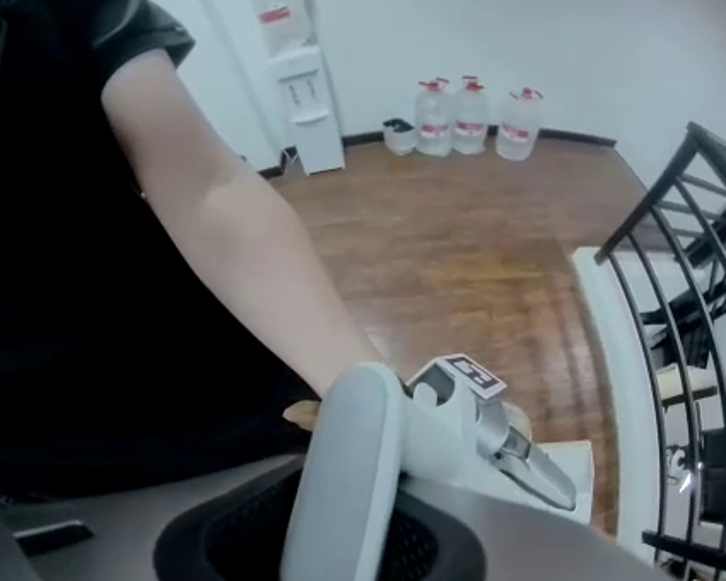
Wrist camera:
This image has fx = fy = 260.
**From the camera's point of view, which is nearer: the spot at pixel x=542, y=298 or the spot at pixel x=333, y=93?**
Going with the spot at pixel x=542, y=298.

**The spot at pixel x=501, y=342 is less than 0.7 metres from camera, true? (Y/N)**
N.

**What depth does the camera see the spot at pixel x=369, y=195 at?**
Roughly 1.72 metres from the viewpoint.

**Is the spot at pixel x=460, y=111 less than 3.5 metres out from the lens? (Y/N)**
Y.

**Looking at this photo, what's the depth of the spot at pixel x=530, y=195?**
Close to 1.58 metres.

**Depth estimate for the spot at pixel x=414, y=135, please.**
That's 1.80 metres.

